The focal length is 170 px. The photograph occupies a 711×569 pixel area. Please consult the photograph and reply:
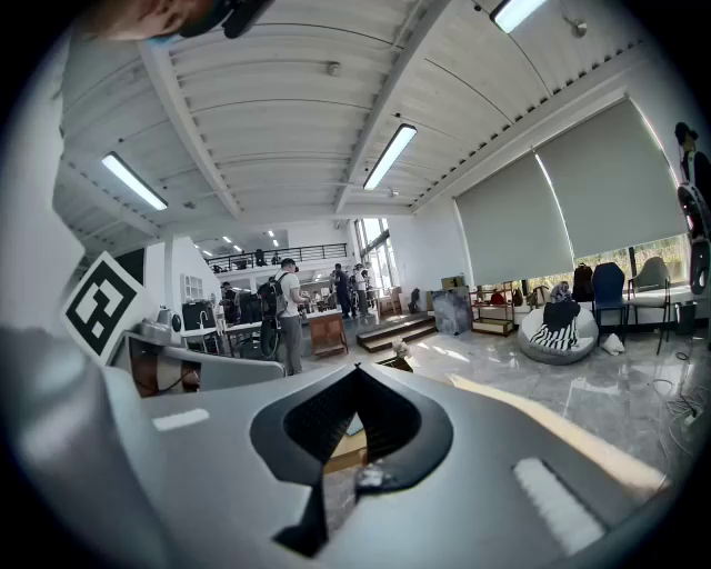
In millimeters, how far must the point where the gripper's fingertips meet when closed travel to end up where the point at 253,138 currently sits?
2292

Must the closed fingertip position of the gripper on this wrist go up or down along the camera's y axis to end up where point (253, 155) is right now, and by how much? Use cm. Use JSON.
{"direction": "up", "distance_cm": 155.6}

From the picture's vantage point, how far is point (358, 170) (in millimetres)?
2037

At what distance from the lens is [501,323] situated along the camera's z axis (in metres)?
1.96

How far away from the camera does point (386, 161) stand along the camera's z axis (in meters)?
1.75

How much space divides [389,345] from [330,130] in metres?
3.09

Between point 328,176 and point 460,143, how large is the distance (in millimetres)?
2042

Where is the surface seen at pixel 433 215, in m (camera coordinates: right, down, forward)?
(1.610, -1.397, 3.259)

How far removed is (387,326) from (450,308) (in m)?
1.29

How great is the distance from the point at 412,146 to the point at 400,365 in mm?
2557

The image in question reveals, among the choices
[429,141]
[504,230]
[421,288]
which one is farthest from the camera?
[421,288]

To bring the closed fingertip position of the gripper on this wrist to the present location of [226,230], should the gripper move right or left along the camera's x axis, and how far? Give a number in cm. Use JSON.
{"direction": "left", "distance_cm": 240.3}

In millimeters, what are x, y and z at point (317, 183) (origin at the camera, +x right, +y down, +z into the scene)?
(-607, -1415, 2211)

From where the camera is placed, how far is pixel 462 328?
2.49 meters

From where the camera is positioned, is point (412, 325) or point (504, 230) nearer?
point (504, 230)

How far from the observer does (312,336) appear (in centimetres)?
262.2

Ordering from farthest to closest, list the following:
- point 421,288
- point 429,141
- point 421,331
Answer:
point 421,288
point 421,331
point 429,141

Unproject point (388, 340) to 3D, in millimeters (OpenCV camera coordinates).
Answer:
(513, 1043, 2755)

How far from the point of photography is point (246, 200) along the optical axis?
2.36 metres

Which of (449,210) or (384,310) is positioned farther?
(384,310)

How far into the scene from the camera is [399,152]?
5.290 ft

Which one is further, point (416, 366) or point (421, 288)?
point (421, 288)

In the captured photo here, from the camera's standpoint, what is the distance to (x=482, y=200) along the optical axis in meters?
2.26

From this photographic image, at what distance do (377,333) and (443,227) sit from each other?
8.154ft

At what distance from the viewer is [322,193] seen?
8.969 ft

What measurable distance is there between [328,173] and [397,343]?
246.4 cm

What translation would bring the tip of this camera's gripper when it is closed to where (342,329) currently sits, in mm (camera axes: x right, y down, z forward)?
(-261, 783, 2645)
